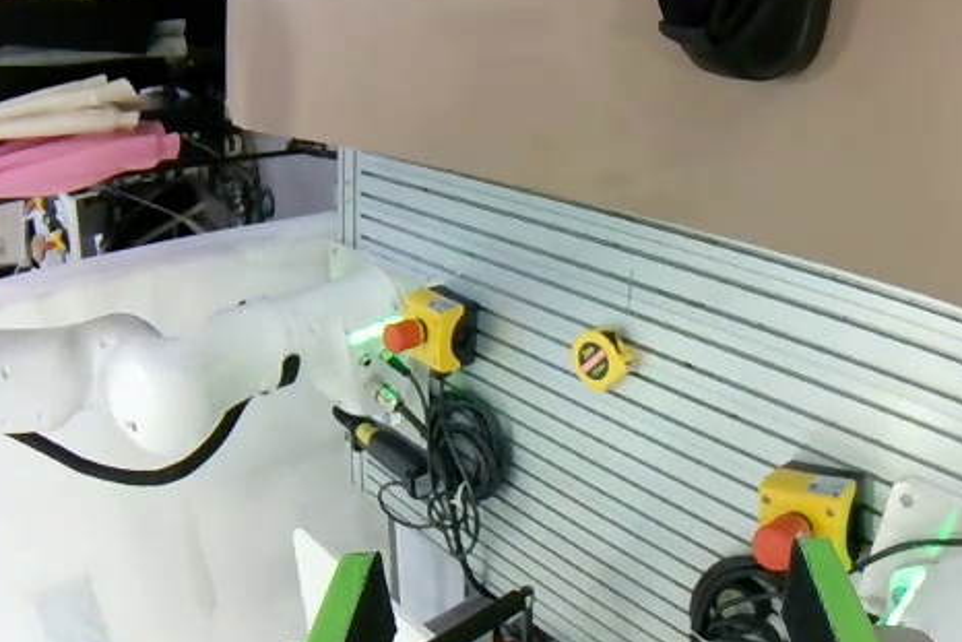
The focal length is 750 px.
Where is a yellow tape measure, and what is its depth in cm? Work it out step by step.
Position in the image: (601, 358)
Opposite edges: (579, 336), (621, 379)
Size in the image = √((621 − 579)² + (379 − 336)²) = 60 px
Actual size ≈ 6.1 cm
Depth = focal length × actual size / size in the image = 750 × 6.1 / 60 = 76.2 cm
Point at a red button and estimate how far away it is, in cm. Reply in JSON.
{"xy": [403, 333], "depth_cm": 83.0}
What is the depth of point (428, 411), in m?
0.937
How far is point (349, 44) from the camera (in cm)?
69.0
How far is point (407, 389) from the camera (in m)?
0.944
